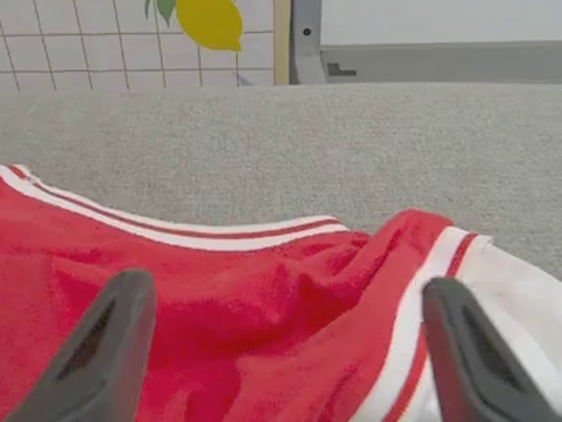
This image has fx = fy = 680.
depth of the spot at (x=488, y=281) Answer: 203 mm.
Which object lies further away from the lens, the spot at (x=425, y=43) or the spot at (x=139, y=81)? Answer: The spot at (x=425, y=43).
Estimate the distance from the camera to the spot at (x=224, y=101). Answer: 362 mm.
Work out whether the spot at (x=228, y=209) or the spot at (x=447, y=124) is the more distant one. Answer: The spot at (x=447, y=124).
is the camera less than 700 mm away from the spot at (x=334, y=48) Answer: No.
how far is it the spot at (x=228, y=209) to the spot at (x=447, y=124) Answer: 131 mm.
